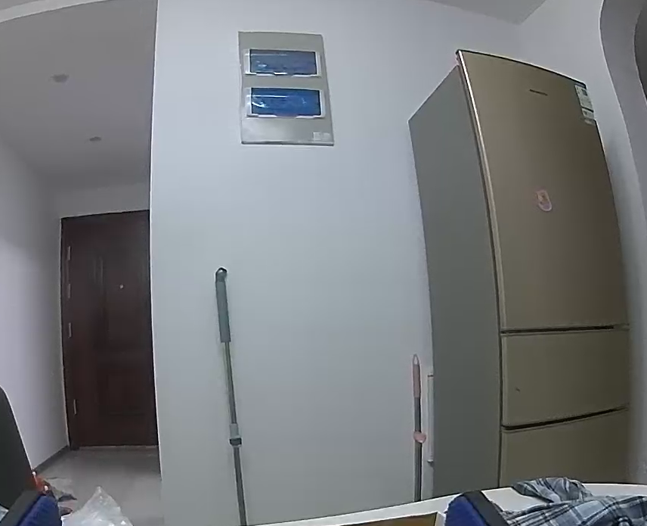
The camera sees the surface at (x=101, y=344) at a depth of 3.8 meters.
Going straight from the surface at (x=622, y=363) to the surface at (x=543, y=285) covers 0.4 meters.
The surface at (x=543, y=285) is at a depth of 1.2 meters.
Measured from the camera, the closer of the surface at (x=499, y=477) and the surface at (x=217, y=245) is the surface at (x=499, y=477).
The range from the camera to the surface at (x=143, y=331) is 3.9 meters.
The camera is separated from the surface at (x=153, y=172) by 1.5 meters.
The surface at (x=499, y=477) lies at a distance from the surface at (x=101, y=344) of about 3.6 meters.
